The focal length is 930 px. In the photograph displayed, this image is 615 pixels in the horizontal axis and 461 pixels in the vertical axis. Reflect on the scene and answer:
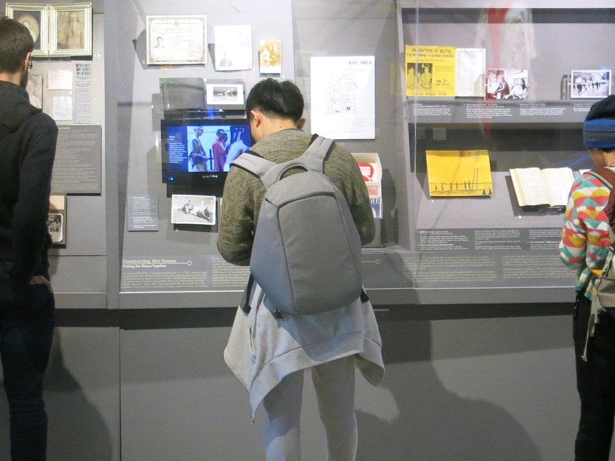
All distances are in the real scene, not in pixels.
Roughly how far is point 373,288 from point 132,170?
3.79 feet

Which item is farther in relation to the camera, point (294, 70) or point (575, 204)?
point (294, 70)

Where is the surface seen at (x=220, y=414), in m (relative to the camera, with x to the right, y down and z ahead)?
(-0.37, 0.79, 3.99)

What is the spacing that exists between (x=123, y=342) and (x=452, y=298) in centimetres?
142

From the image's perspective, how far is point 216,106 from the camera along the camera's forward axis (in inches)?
159

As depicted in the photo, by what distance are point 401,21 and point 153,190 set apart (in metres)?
1.36

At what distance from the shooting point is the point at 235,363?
10.9 ft

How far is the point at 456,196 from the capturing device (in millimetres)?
4330

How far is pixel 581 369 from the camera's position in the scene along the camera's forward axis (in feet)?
12.1

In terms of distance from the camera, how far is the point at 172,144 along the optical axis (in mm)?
3997

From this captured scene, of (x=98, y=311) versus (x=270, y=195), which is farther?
(x=98, y=311)

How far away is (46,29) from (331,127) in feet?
4.36

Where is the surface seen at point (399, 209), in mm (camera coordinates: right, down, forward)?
(400, -96, 4263)

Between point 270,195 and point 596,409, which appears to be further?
point 596,409

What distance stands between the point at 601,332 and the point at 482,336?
2.29ft

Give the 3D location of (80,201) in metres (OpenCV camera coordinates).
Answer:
(-0.97, -0.12, 3.91)

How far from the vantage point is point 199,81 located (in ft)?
13.3

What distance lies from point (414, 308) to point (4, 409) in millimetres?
1813

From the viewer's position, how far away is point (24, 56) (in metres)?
3.20

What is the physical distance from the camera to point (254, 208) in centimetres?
317

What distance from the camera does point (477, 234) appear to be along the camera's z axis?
4224mm
